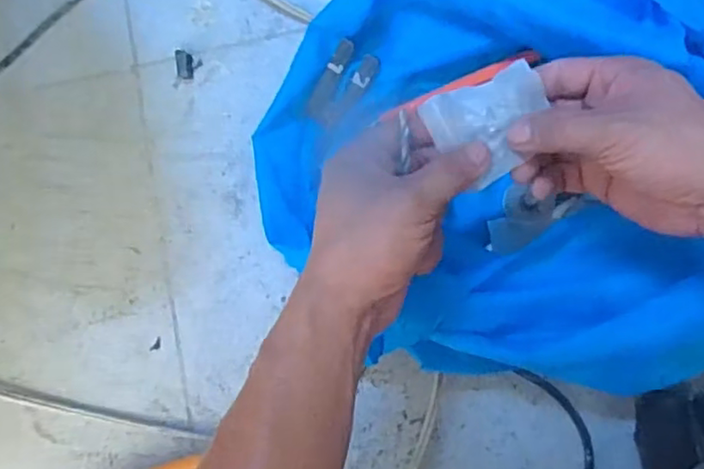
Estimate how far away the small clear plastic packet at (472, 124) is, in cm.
35.4
